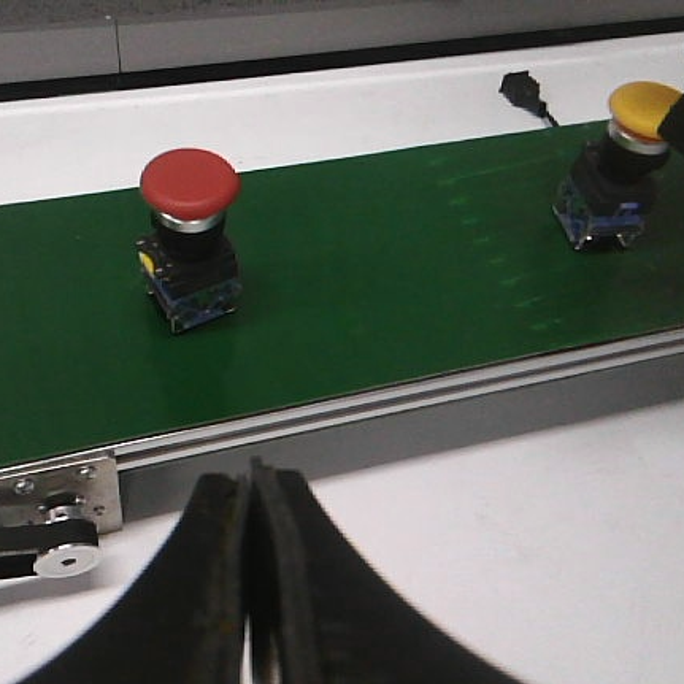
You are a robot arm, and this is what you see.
Q: Is a leftward move in the image the correct choice for getting from the yellow button near (641, 103) to the red button near (189, 183)? Answer in JSON.
A: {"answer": "yes"}
Q: To drag the red button near (189, 183) toward the middle of the image, which side of it do you hold, right or left? Answer in JSON.
A: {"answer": "right"}
Q: Which way should the yellow button near (641, 103) slide to get closer to the centre of the photo, left or right? Answer in JSON.
A: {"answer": "left"}
